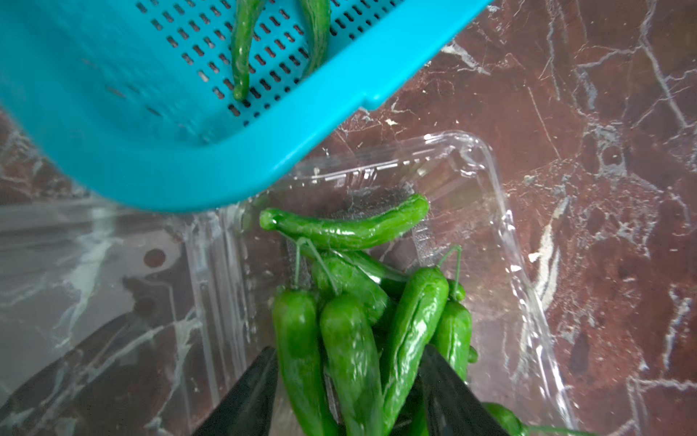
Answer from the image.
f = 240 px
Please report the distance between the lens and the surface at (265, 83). It's about 17.1 cm away.
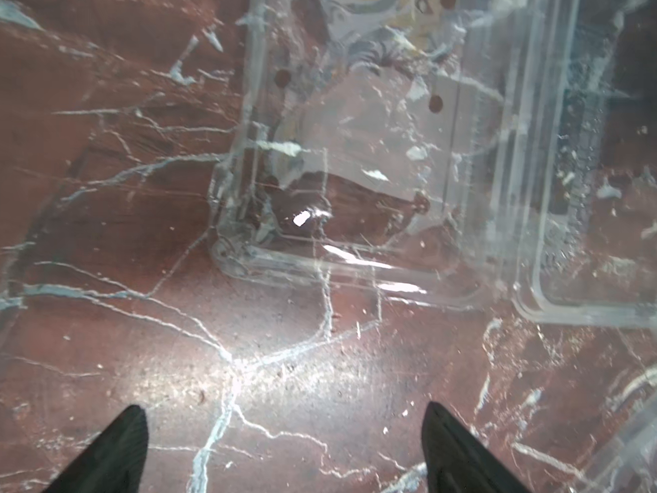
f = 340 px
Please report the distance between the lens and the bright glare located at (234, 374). It's about 16.4 cm away.
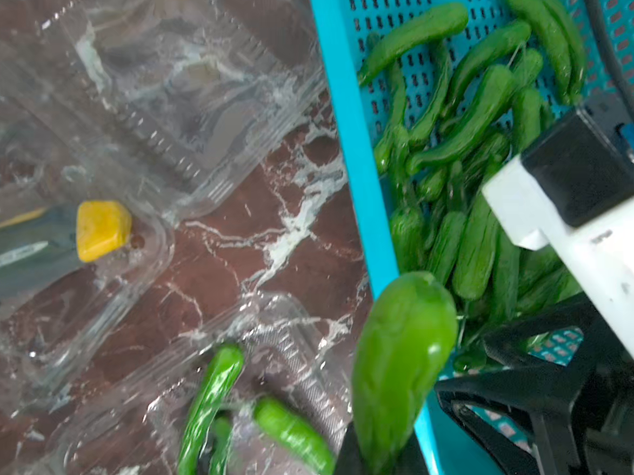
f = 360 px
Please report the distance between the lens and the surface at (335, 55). It's about 17.7 cm away.
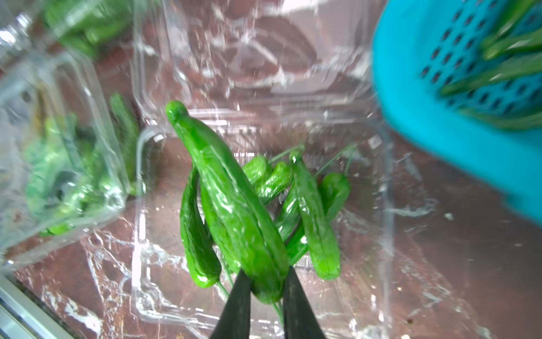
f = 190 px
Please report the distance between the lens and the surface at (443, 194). It's about 15.3 cm away.
